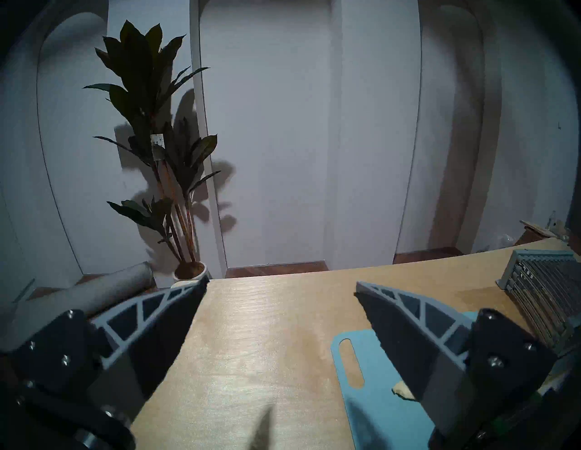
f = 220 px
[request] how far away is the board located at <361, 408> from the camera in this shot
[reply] 22.6cm
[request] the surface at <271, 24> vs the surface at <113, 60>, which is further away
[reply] the surface at <271, 24>
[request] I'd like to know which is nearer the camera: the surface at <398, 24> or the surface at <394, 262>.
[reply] the surface at <398, 24>
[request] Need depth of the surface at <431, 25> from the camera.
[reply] 117.4cm
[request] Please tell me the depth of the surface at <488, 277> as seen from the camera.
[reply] 41.4cm
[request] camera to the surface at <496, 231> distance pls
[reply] 166.7cm
